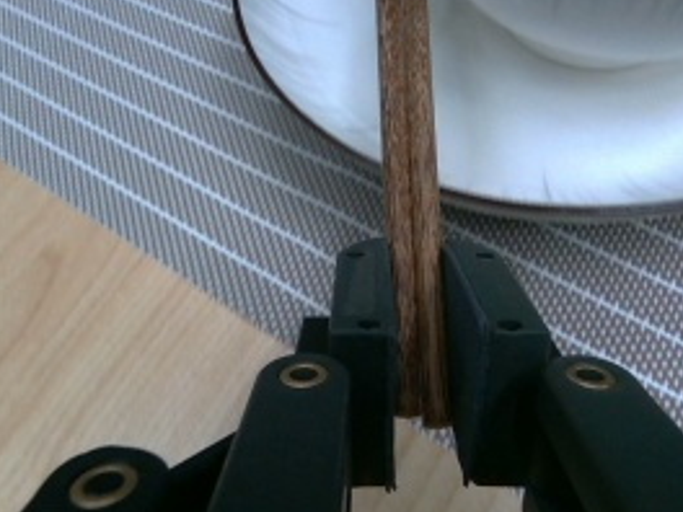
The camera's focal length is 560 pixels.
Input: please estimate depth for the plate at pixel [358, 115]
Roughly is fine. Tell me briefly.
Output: About 16 cm from the camera.
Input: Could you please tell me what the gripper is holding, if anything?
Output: It is holding a pair of brown wooden sticks that look like chopsticks.
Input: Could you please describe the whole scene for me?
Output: A dark gripper holds a pair of slender brown wooden sticks, which look like chopsticks, over a table setting. Behind them is a white plate with a dark rim, resting on a grey woven placemat with pale stripes. The placemat lies on a light wood-coloured surface, which shows at the lower left.
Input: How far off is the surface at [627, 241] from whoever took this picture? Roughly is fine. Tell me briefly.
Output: It's roughly 14 cm from the lens.
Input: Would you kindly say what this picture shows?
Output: It shows a dark robotic gripper with brown wooden sticks, apparently chopsticks, between its jaws, above a striped grey placemat and a white plate with a dark rim.
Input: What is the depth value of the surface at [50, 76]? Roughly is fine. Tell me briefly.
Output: I'd estimate 20 cm.
